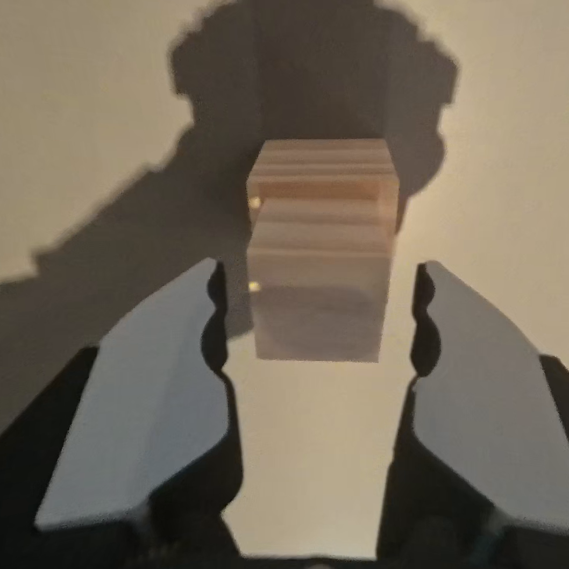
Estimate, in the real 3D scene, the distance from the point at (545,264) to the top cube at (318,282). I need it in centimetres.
14.9
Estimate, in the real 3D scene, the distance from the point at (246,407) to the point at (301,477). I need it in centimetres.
8.3
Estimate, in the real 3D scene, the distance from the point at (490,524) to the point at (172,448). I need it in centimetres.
4.9
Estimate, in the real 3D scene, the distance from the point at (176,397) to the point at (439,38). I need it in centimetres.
15.9
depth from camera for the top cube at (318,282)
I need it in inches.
4.7
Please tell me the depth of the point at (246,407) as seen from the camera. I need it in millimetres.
283
